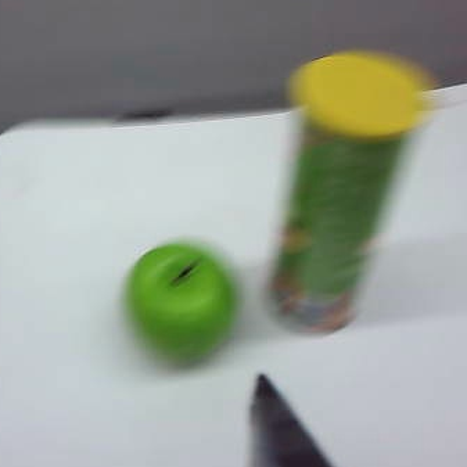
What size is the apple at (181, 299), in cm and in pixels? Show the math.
Real span: about 7.9 cm
Opposite edges: (181, 243), (181, 360)
Span in the image = 360 - 243 = 117 px
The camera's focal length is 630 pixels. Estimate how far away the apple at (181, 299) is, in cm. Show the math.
Depth = focal length * real span / span in the image = 630 * 7.9 / 117 = 42.5 cm
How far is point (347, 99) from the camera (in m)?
0.347
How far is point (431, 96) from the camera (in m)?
0.687
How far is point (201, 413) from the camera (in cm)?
42.5
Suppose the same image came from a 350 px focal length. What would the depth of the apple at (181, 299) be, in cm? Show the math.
Depth = focal length * real span / span in the image = 350 * 7.9 / 117 = 23.6 cm
